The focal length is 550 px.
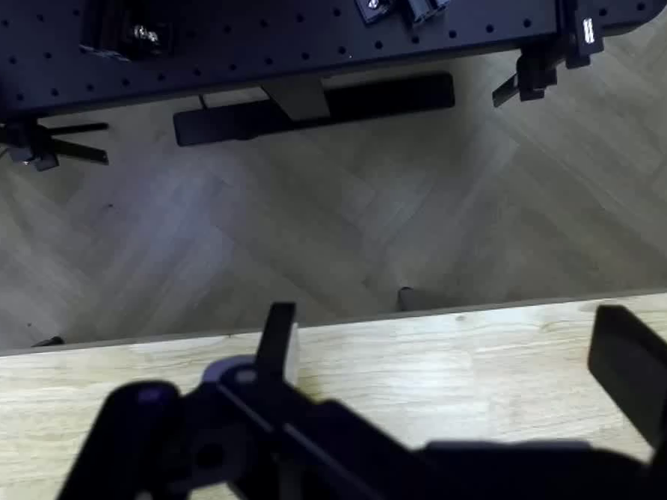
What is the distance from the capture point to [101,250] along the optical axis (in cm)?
135.0

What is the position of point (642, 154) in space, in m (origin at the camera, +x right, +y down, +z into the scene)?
(0.708, -0.219, 1.246)

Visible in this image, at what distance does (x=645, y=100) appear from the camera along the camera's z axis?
1232 millimetres

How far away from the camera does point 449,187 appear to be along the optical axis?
1281 mm

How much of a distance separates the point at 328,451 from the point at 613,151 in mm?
1353

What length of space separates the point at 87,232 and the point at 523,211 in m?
1.047

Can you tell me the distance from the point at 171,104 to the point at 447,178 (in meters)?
0.670

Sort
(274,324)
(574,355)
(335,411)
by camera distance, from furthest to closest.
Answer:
(574,355) > (274,324) > (335,411)

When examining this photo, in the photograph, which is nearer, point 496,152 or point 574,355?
point 574,355

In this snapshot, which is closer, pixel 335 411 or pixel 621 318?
pixel 335 411

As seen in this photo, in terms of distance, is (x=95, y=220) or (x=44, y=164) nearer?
(x=44, y=164)

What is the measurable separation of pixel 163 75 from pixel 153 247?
2.991 ft

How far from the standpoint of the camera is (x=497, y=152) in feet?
4.145

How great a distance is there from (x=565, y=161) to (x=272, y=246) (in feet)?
2.335

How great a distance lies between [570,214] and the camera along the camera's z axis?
127.0 cm

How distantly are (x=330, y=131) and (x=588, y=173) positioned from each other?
1.980ft

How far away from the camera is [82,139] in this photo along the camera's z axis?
1.320 meters

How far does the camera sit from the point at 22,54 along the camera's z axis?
0.489 meters

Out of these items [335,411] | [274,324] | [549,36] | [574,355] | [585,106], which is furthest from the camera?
[585,106]

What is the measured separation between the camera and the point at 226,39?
1.590 ft

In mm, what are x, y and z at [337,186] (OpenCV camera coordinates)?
(10, -150, 1298)

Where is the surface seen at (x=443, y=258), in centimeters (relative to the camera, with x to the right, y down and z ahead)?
(26.3, 2.2, 130.1)

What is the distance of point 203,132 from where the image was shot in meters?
1.296
